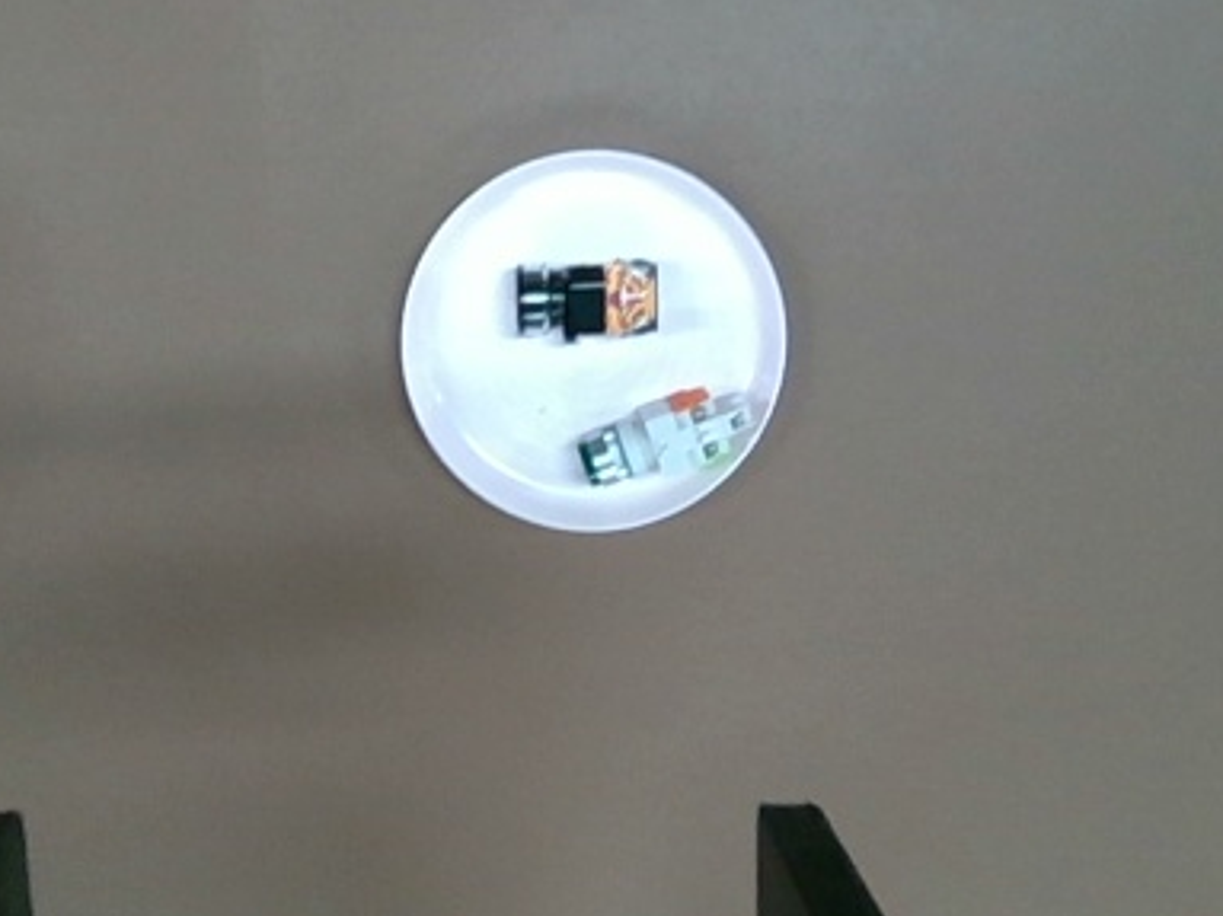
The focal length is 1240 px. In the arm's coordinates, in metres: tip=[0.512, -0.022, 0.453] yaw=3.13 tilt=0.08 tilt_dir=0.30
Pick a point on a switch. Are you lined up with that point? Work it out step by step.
Switch: at (589, 295)
Going straight down, the gripper lands at: (516, 371)
Gap right in the picture ≈ 0.037 m
Gap up in the picture ≈ 0.039 m
Picture right, in the arm's axes = (cos(yaw), sin(yaw)) = (cos(3.13), sin(3.13)) = (-1.000, 0.012)
Picture up, in the arm's axes = (-sin(yaw), cos(yaw)) = (-0.012, -1.000)
Move = gap right · picture right + gap up · picture up = 0.037 · (-1.000, 0.012) + 0.039 · (-0.012, -1.000) = (-0.037, -0.039) m
New position = tip + move = (0.512, -0.022) + (-0.037, -0.039) = (0.475, -0.061) m
Distance to move = √((-0.037)² + (-0.039)²) = 0.054 m
Lined up (within 0.02 m)? 0.054 ≥ 0.02, so no
